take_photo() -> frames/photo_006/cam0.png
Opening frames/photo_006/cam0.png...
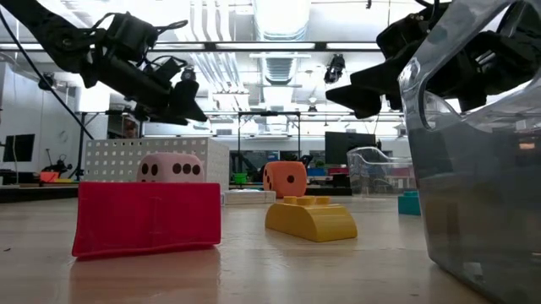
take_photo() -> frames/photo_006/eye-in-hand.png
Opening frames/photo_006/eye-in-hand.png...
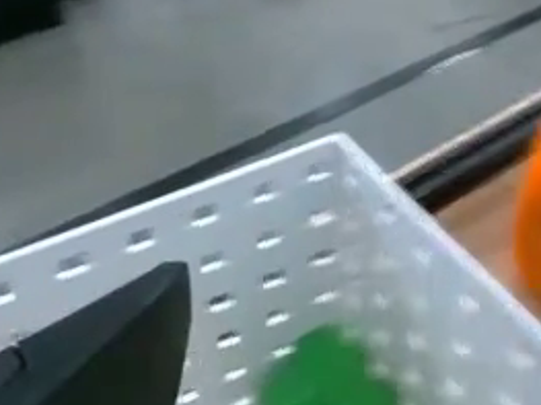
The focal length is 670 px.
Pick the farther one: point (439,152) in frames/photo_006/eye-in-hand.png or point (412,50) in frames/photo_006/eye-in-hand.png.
Point (412,50) in frames/photo_006/eye-in-hand.png
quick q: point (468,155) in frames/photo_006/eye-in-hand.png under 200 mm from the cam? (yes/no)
No
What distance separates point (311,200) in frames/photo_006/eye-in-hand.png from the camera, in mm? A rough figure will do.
226 mm
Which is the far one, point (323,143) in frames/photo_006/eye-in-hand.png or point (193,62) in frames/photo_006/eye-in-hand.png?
Point (193,62) in frames/photo_006/eye-in-hand.png
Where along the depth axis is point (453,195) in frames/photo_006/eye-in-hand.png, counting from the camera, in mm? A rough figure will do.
364 mm
